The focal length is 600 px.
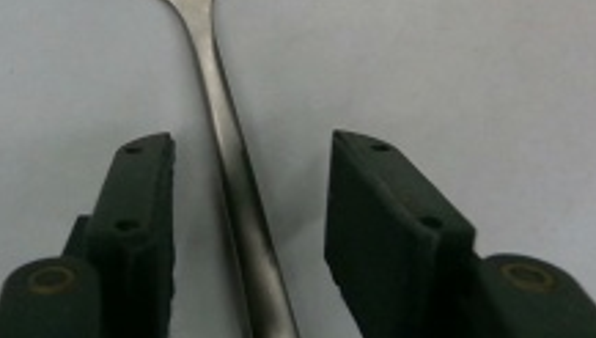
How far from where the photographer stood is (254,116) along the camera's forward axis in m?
0.12

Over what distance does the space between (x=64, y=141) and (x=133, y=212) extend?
0.04 m

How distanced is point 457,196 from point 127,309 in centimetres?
7.9

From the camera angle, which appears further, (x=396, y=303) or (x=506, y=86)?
(x=506, y=86)

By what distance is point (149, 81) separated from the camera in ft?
0.36

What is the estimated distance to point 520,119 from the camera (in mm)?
129

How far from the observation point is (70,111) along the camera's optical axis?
10.6 centimetres

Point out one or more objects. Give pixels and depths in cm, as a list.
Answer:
- fork [212, 86]: 11.2 cm

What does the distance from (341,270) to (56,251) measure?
54 mm

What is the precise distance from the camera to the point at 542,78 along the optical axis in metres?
0.13

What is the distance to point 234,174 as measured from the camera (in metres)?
0.11

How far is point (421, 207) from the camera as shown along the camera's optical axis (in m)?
0.08

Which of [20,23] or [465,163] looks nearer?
[20,23]

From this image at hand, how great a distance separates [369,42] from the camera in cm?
11.9

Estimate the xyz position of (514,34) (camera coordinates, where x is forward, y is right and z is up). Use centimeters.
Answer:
(12.7, 4.3, 2.7)

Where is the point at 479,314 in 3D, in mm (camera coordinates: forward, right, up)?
(70, 19, -16)

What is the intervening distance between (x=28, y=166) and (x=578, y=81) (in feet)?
0.37

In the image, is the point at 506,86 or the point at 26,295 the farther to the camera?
the point at 506,86
